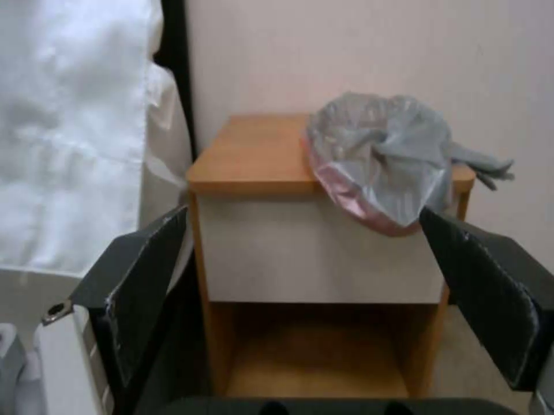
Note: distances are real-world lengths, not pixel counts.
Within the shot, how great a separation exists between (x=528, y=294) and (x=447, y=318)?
0.858 m

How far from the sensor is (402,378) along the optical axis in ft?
1.917

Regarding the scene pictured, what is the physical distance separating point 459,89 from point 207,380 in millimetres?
771

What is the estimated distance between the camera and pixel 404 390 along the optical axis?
56.8 cm

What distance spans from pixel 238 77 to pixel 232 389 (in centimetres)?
51.9

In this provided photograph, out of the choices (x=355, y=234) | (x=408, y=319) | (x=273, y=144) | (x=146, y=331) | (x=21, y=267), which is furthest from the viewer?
(x=408, y=319)

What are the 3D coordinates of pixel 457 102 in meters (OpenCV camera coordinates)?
(0.416, -0.181, 0.651)

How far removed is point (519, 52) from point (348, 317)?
58.6 cm

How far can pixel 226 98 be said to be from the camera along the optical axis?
0.681 metres

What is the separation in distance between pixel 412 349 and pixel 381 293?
189 mm

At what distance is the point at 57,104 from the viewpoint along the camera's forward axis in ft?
0.407

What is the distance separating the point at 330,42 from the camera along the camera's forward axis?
0.628m

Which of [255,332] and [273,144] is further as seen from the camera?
[255,332]

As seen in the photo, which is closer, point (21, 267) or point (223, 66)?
point (21, 267)

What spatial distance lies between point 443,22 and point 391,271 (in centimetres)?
45.5

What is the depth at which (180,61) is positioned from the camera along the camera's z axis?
0.625 meters

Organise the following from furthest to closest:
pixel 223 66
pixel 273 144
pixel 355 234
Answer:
pixel 223 66, pixel 273 144, pixel 355 234

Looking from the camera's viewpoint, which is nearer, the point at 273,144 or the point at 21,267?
the point at 21,267

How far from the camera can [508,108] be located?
2.124 ft

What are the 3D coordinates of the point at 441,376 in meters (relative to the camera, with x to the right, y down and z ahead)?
(0.386, 0.302, 0.660)

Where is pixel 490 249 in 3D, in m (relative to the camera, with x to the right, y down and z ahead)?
(0.065, 0.010, 0.086)

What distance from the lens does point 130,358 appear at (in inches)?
3.21

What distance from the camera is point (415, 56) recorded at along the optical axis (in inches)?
24.66
